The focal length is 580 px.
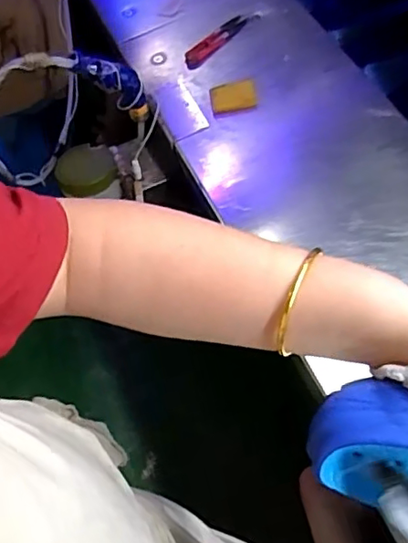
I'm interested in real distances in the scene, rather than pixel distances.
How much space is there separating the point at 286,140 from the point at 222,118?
0.08m

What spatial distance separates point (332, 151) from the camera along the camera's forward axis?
67.0 centimetres

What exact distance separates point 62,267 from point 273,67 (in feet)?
1.64

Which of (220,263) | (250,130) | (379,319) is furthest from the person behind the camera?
(250,130)

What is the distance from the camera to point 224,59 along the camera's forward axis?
29.21 inches

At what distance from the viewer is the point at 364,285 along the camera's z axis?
0.29 metres

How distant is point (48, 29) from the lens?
933 mm

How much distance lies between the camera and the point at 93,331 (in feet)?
4.29

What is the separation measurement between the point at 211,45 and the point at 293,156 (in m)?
0.20

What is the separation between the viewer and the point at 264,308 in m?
0.31

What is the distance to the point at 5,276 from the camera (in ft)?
0.91

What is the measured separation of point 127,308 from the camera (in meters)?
0.34

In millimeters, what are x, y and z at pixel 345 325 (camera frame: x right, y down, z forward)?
(70, 27, 295)

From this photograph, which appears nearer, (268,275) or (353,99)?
(268,275)

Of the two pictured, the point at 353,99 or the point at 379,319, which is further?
the point at 353,99

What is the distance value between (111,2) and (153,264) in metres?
0.66

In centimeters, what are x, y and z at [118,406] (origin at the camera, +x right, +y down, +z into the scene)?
(-19.7, 30.9, 132.1)

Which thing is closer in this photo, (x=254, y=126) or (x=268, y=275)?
(x=268, y=275)

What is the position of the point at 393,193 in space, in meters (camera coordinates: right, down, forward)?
(0.201, -0.084, 0.640)

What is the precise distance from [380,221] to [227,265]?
0.35 metres

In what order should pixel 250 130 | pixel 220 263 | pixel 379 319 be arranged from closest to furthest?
pixel 379 319, pixel 220 263, pixel 250 130

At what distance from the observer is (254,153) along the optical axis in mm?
677

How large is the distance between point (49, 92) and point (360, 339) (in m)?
0.87
